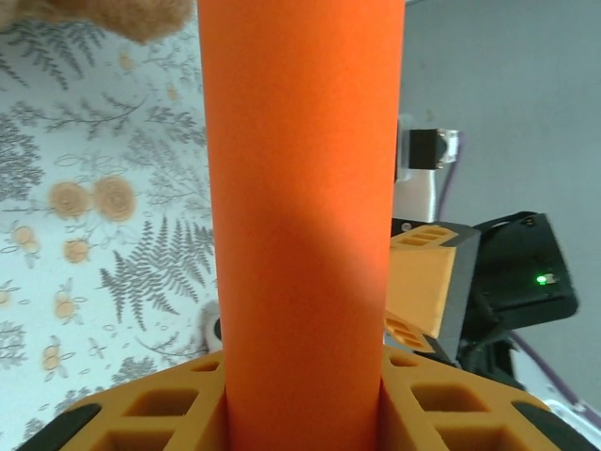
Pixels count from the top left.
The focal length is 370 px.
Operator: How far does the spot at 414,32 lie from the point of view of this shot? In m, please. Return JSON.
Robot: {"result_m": 0.704}
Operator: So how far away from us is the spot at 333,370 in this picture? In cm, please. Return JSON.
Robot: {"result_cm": 6.1}
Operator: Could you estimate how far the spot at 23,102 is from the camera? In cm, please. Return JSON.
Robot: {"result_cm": 25.9}
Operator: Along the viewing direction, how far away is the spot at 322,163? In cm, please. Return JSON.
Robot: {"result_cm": 5.3}
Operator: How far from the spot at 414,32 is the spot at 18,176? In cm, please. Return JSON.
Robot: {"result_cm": 70.2}
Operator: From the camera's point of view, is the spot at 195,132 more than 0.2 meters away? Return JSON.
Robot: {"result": true}
